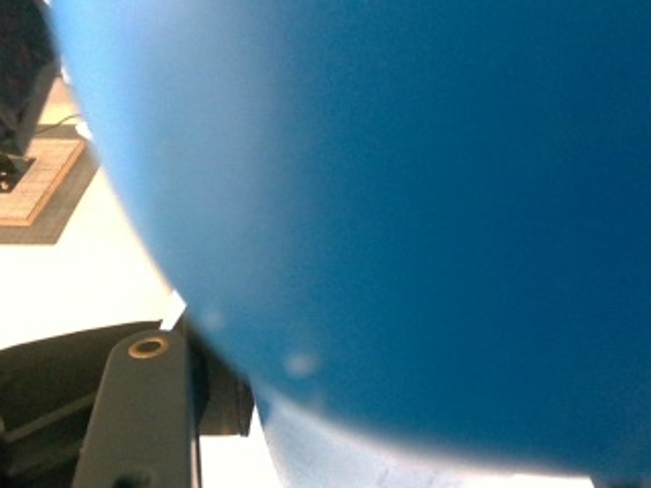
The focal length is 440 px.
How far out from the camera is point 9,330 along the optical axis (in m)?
1.152

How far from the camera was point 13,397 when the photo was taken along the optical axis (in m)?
0.354

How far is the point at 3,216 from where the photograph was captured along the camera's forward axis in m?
1.432

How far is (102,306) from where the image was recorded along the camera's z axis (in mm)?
1203

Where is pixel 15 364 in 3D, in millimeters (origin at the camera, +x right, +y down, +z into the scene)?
(-264, 103, 376)

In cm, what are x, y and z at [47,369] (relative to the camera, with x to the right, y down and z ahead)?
(-23.4, 10.6, 37.2)

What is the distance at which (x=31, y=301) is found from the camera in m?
1.212

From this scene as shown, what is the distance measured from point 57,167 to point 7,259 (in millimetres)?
441

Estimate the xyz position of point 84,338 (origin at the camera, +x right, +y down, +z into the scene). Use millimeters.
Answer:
(-217, 85, 399)

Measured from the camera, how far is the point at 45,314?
1.185 m

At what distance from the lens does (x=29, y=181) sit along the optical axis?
1.552 metres

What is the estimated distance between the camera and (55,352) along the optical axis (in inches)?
15.19

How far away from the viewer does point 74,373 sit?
0.370 metres
